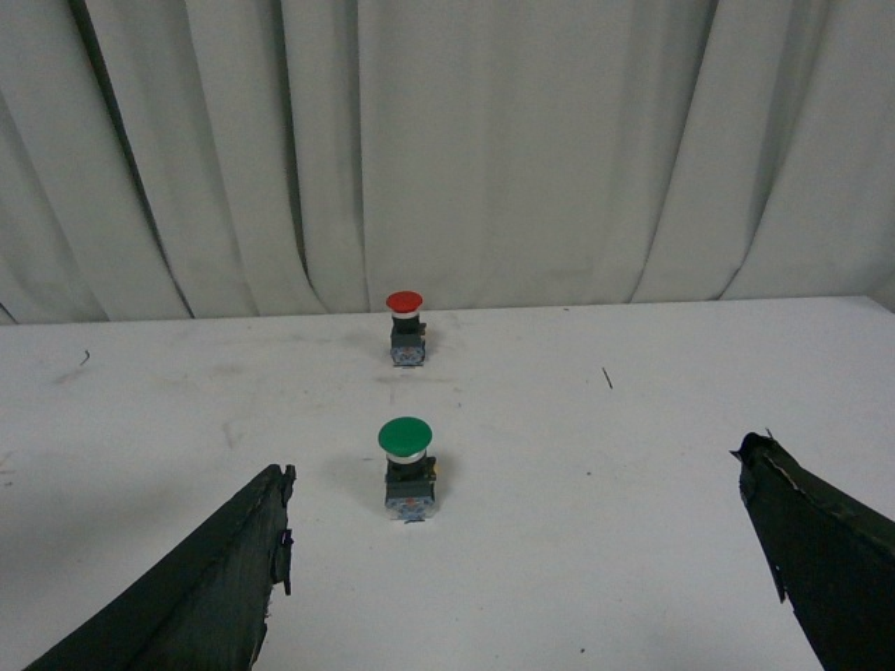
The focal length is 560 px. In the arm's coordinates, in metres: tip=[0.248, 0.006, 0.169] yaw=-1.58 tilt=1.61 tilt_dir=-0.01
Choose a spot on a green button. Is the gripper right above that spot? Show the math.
Green button: at (407, 469)
Going straight down, the gripper lands: below the picture
Offset right in the picture ≈ -0.045 m
Offset up in the picture ≈ 0.230 m
Picture right, in the arm's axes = (cos(yaw), sin(yaw)) = (cos(-1.58), sin(-1.58)) = (-0.009, -1.000)
Picture up, in the arm's axes = (-sin(yaw), cos(yaw)) = (1.000, -0.009)
Move = offset right · picture right + offset up · picture up = -0.045 · (-0.009, -1.000) + 0.230 · (1.000, -0.009) = (0.230, 0.043) m
Goal = tip + move = (0.248, 0.006) + (0.230, 0.043) = (0.478, 0.049) m
Distance to move = √(0.230² + 0.043²) = 0.234 m
Lined up (within 0.02 m)? 0.234 ≥ 0.02, so no
